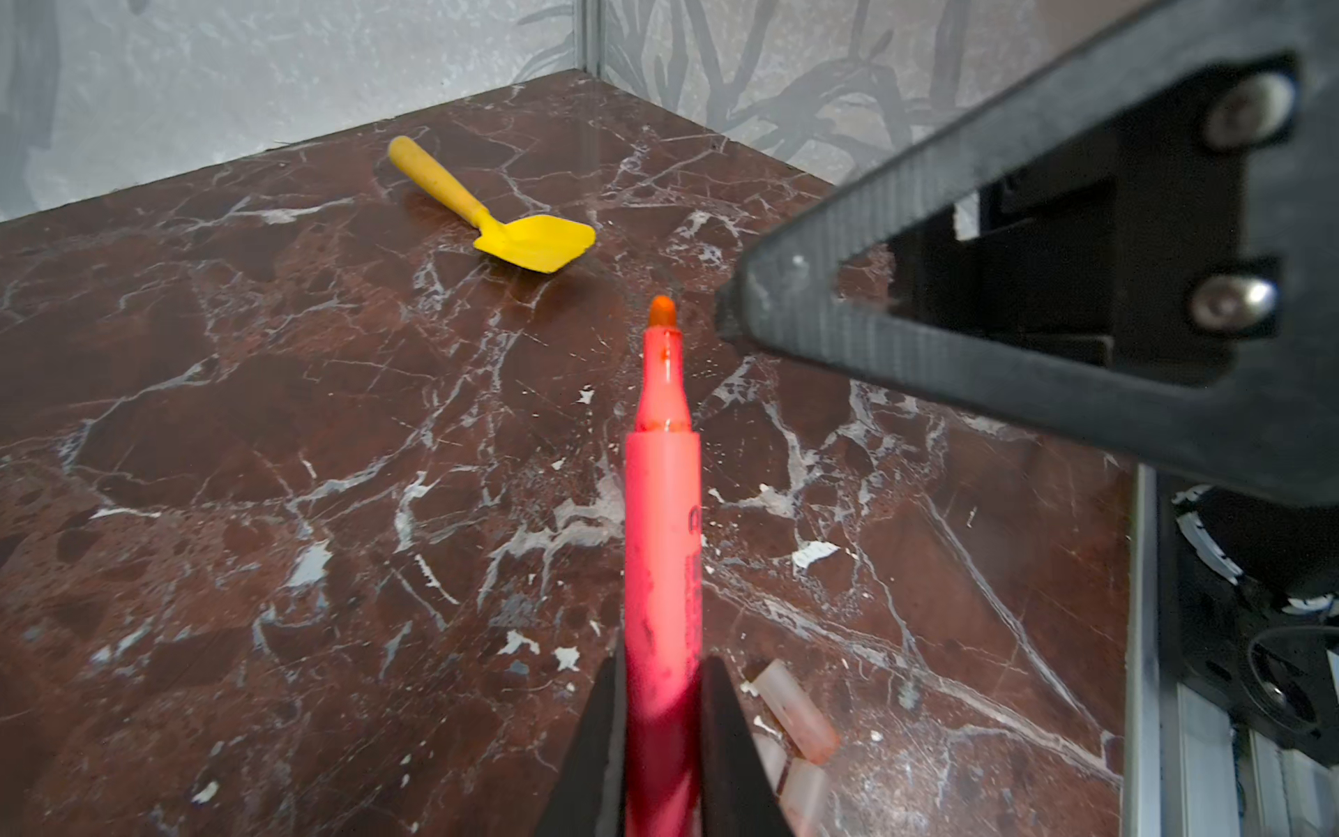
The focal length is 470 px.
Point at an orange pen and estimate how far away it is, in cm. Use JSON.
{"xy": [662, 565], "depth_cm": 8.5}
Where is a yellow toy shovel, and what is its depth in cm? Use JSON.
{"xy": [537, 242], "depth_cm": 37.1}
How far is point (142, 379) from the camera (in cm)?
26.2
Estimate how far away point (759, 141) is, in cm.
62.5
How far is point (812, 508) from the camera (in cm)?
26.5
